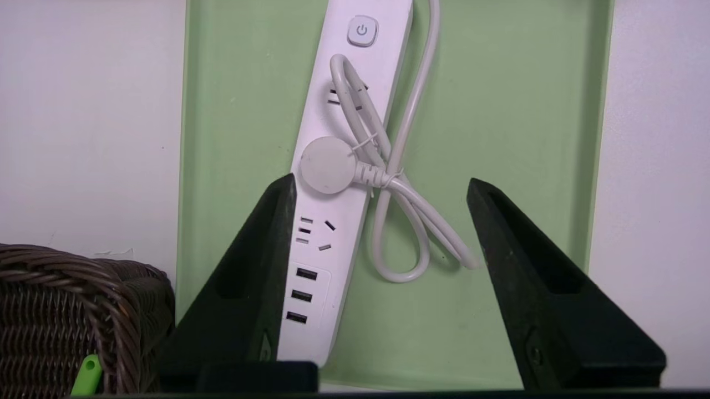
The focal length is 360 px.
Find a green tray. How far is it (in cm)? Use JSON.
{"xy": [508, 122], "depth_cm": 23.0}
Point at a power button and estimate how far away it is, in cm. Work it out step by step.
Pixel: (363, 24)
Edges: (348, 29), (376, 33)
Apparent span = sqrt((376 - 348)**2 + (33 - 29)**2) = 28 px
Actual span ~ 1.6 cm
Depth = focal length * actual span / apparent span = 360 * 1.6 / 28 = 20.6 cm
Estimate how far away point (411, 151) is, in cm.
23.7
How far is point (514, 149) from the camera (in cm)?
23.1
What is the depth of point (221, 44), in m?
0.249
